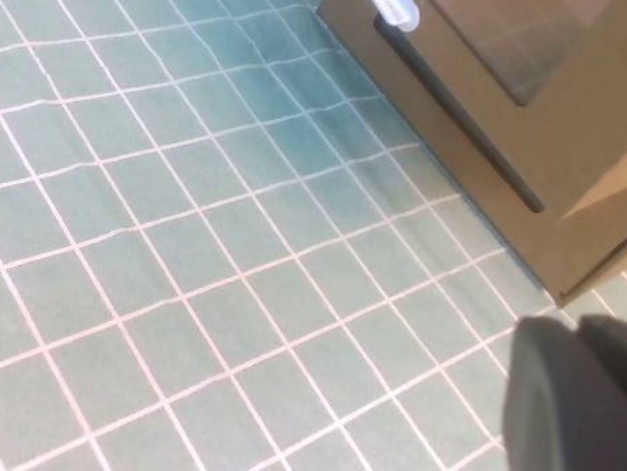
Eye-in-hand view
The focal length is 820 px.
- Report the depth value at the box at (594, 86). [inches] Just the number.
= 13.4
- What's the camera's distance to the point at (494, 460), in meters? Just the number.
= 0.451
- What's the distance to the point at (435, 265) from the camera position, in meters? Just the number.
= 0.522
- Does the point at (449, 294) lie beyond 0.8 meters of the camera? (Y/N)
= N
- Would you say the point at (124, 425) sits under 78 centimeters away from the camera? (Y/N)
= Y
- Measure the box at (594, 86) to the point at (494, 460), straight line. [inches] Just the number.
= 8.3
